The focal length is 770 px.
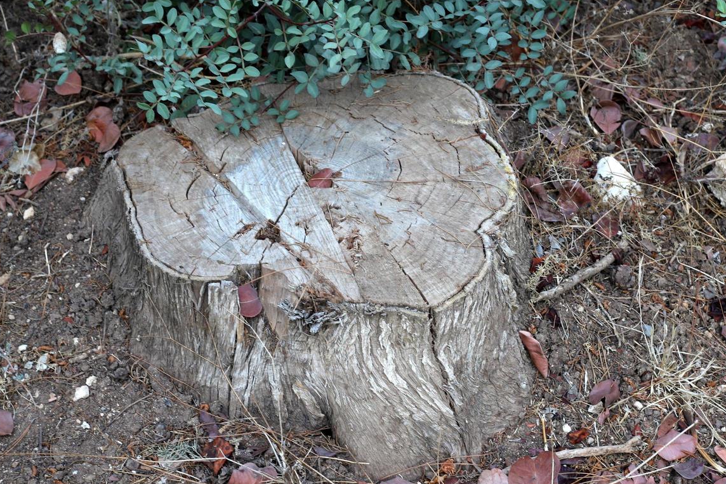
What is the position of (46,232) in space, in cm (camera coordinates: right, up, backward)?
(-113, 3, -276)

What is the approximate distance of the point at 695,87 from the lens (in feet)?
10.2

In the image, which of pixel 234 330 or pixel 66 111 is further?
pixel 66 111

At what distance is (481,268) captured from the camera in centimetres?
212

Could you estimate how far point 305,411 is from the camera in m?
2.29

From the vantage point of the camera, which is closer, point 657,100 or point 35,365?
point 35,365

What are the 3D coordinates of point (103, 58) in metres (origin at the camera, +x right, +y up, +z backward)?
(-0.93, 0.66, -2.75)

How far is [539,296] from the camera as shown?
255 cm

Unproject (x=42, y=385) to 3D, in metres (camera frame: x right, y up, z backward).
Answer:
(-1.00, -0.45, -2.42)

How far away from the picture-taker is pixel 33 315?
2.57m

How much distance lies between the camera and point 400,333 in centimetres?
212

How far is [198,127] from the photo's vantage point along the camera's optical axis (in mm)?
2524

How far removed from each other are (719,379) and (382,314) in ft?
4.06

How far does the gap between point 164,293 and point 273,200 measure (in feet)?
1.37

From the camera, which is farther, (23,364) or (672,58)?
(672,58)

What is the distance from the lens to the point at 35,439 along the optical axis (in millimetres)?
2311

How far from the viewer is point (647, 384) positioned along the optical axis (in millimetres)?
2484

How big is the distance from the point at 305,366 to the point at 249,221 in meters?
0.45

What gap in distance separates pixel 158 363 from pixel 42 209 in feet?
2.65

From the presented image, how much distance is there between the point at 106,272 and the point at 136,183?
43 cm

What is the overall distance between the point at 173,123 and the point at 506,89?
1276mm
